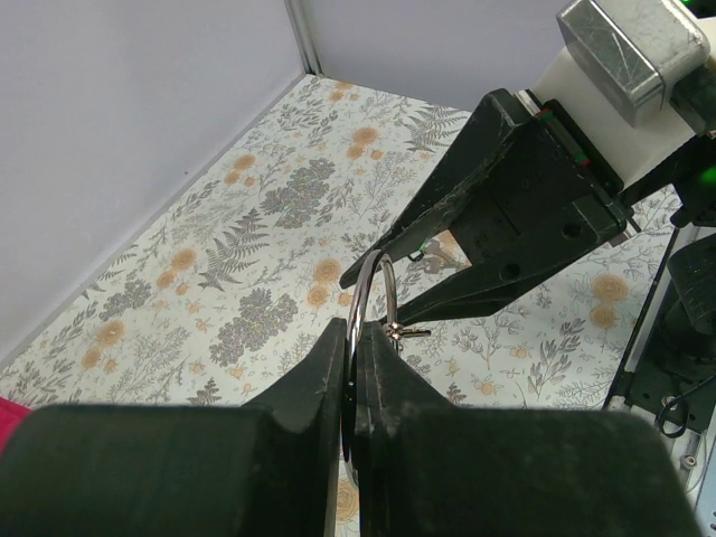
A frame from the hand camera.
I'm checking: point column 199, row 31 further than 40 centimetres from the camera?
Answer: Yes.
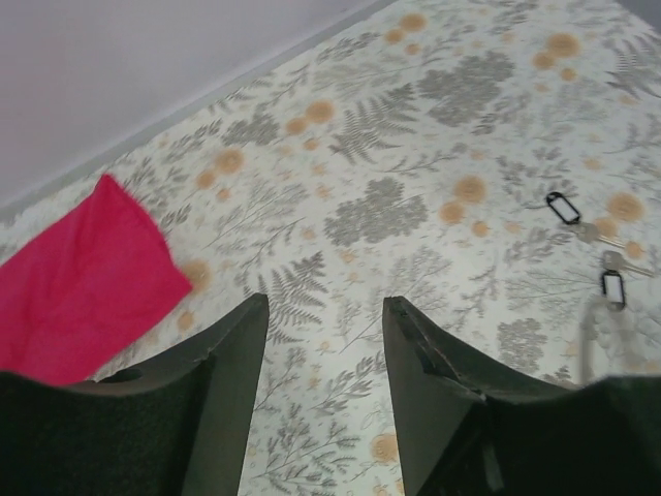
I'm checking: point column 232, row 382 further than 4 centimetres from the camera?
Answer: Yes.
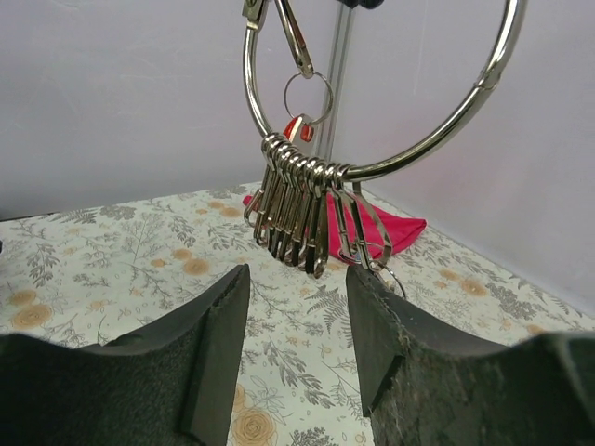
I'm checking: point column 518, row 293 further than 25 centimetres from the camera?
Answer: Yes.
